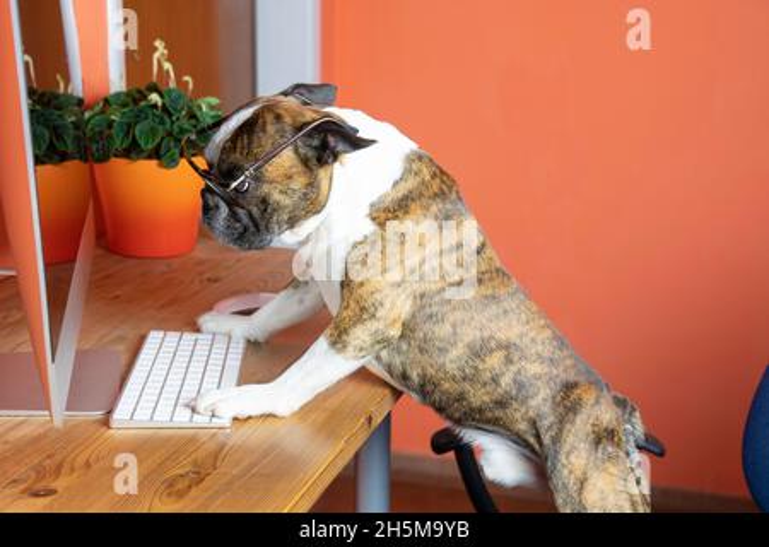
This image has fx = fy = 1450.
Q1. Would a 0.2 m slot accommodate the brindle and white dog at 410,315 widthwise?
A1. no

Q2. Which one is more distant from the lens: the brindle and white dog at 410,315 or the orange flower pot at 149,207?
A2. It would be the orange flower pot.

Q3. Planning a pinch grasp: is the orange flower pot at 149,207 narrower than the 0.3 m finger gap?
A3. yes

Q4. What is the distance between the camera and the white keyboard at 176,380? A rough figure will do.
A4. Roughly 1.6 m from the viewpoint.

